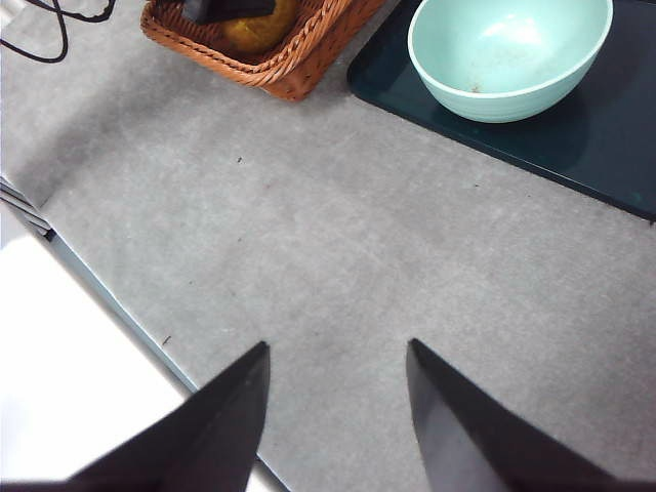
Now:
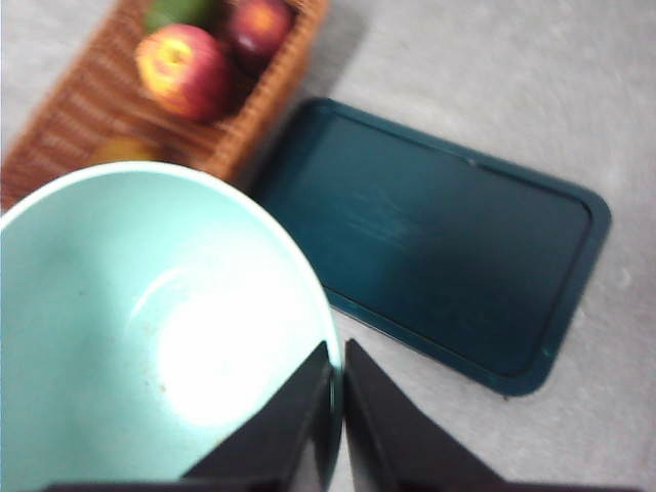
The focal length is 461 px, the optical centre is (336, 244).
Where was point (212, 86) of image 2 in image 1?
out of view
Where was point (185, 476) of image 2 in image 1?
on the gripper
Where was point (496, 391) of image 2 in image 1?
[642, 212]
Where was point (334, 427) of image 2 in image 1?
on the gripper
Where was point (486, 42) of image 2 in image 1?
out of view
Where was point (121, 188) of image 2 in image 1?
out of view
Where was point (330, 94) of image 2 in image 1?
out of view
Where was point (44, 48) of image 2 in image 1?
out of view
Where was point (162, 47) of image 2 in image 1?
out of view
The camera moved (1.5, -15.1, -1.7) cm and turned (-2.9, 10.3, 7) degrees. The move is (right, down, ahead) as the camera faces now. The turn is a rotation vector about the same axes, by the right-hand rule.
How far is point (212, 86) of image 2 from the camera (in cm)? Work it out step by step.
In image 1: out of view, so can't triangulate
Depth ≈ 38.5 cm
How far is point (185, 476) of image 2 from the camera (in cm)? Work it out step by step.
In image 1: it moves with the camera, so can't triangulate
Depth ≈ 6.8 cm
